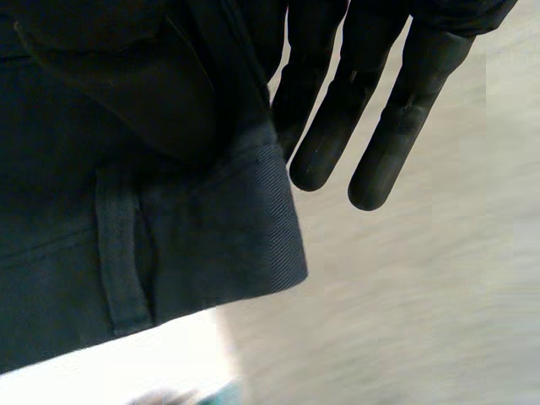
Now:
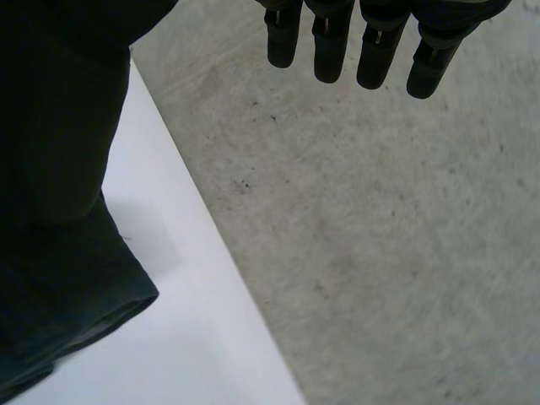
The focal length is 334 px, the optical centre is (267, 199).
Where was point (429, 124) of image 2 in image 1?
[357, 150]
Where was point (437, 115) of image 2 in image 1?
[366, 143]
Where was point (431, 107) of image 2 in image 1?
[362, 135]
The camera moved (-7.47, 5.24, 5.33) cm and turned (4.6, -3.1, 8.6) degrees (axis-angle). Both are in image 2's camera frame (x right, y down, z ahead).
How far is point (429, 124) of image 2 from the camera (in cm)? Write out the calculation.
Same point in image 1: (357, 150)
Lens distortion: small
With the camera's turn undone = (357, 150) rotated by (-4.6, 3.1, -8.6) degrees = (369, 162)
Disparity in x = 369 − 429 = -60 px
Pixels from centre = 369 − 267 = 102 px
Depth = (focal length × move right − pixels from centre × move ahead) ÷ disparity = (334 × (-7.47) − 102 × 5.33) ÷ (-60) = (-2494.98 − 543.66) ÷ (-60) = -3038.64 ÷ (-60) = 50.6 cm
